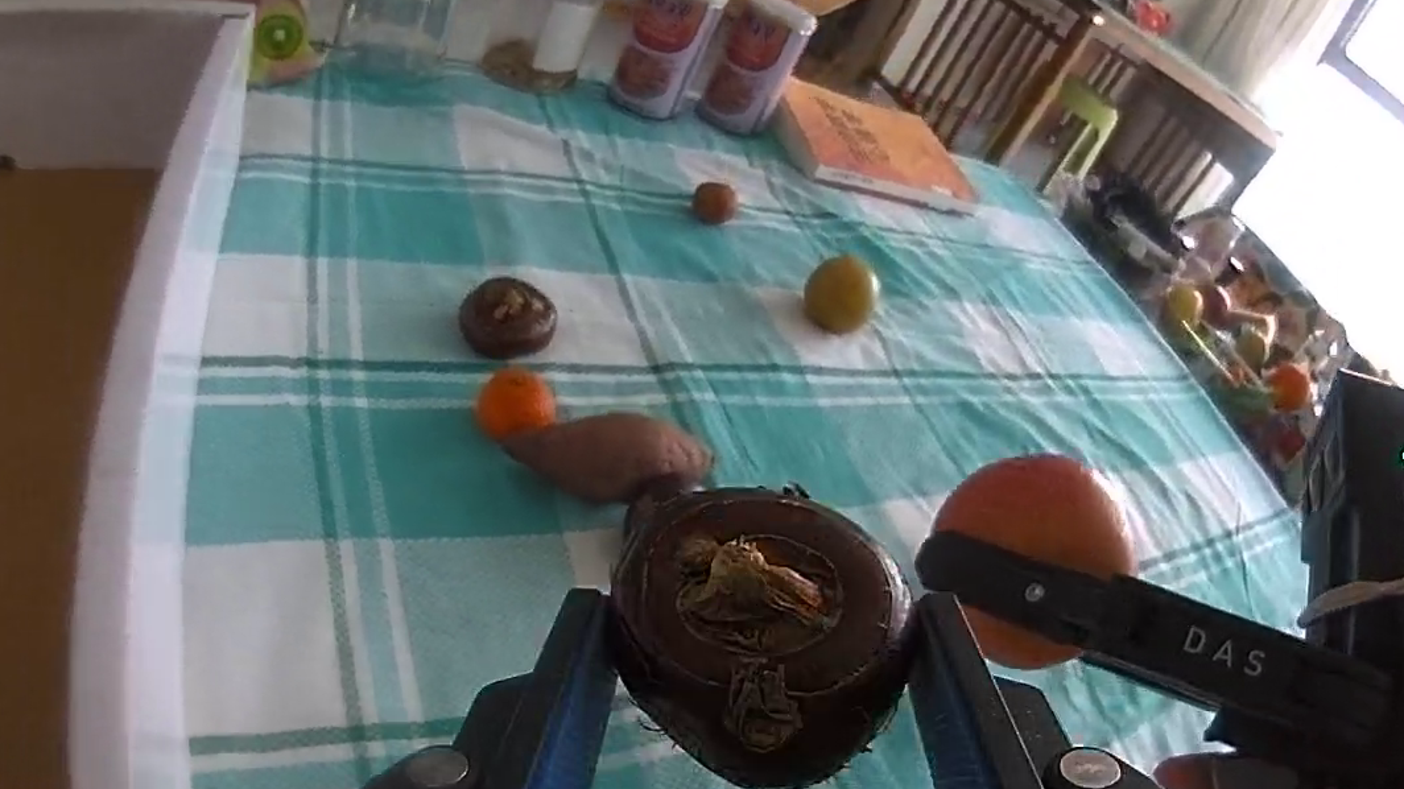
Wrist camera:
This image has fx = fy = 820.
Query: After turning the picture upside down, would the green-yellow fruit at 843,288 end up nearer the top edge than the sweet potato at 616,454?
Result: no
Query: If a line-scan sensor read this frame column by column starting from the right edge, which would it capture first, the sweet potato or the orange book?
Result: the orange book
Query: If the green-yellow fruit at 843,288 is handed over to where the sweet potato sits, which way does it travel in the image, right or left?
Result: left
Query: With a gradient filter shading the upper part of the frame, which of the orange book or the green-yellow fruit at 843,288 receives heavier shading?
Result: the orange book
